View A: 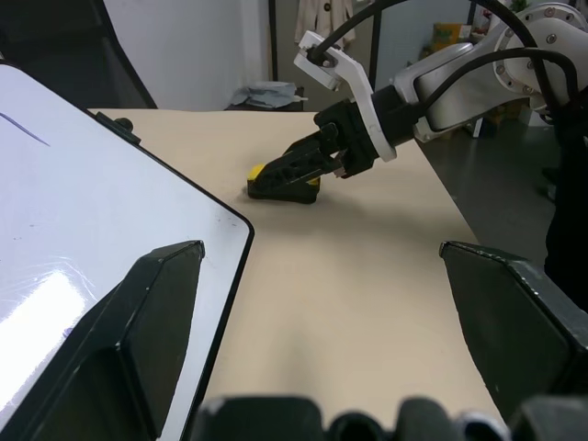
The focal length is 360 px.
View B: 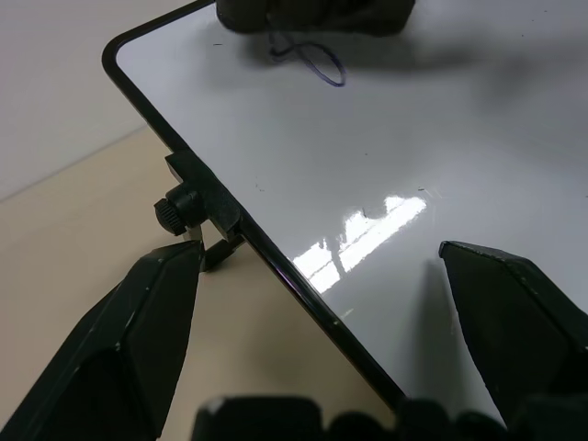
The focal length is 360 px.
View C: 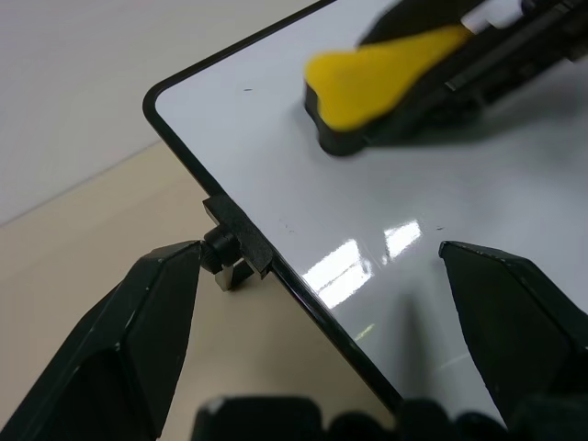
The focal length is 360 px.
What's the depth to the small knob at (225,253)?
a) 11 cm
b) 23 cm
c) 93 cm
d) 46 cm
a) 11 cm
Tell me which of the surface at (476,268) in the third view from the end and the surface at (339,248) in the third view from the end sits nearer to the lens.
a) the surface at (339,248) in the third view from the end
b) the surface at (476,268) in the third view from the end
b) the surface at (476,268) in the third view from the end
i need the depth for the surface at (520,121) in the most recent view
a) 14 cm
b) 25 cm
a) 14 cm
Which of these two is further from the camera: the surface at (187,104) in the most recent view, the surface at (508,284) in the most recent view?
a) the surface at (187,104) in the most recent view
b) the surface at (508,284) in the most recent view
a) the surface at (187,104) in the most recent view
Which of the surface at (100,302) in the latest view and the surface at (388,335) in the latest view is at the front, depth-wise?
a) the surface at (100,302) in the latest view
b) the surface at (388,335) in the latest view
a) the surface at (100,302) in the latest view
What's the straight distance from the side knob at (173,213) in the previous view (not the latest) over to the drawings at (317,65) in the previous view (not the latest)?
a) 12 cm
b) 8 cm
b) 8 cm
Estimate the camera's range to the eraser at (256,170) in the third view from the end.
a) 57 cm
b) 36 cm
b) 36 cm
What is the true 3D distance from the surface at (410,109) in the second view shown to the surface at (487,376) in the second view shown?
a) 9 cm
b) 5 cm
a) 9 cm
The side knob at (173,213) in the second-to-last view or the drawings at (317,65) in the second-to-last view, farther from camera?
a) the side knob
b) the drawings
b) the drawings
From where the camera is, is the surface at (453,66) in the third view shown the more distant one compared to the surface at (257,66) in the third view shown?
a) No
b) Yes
a) No
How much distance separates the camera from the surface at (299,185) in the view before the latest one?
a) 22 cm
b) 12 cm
b) 12 cm
